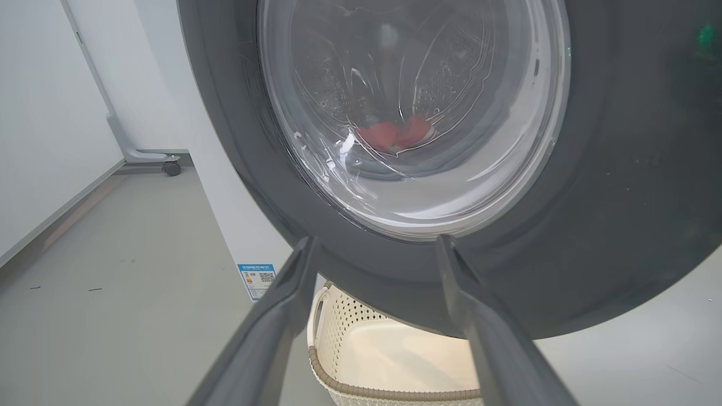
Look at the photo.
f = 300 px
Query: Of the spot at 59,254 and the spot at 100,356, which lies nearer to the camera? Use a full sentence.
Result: Of the spot at 59,254 and the spot at 100,356, the camera is closer to the spot at 100,356.
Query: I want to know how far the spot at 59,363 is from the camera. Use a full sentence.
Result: Looking through the camera, the spot at 59,363 is about 396mm away.
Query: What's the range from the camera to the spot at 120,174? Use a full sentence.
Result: Seen from the camera, the spot at 120,174 lies at a depth of 733mm.
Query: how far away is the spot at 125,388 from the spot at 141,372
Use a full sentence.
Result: The spot at 141,372 and the spot at 125,388 sit about 25mm from each other.
